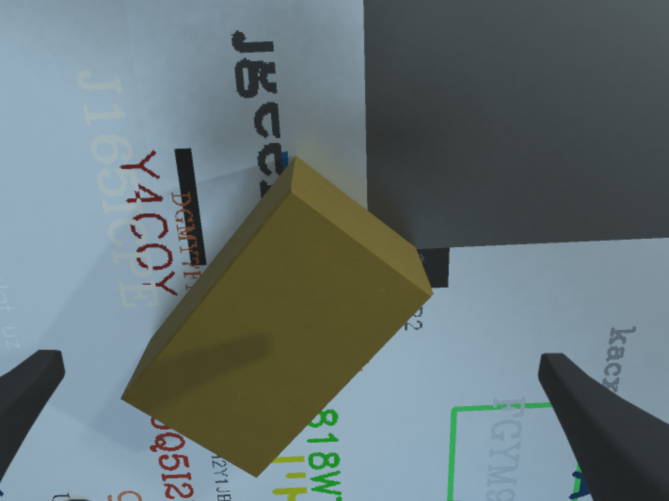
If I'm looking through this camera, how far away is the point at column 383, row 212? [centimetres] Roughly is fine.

Around 18cm.

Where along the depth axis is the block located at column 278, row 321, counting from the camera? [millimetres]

Around 159mm.

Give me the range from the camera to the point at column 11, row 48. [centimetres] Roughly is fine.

Around 16cm.

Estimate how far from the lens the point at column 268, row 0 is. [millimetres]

Around 160mm.

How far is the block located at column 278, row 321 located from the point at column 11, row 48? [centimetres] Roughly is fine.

Around 11cm.

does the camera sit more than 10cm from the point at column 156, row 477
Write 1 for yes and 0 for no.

1

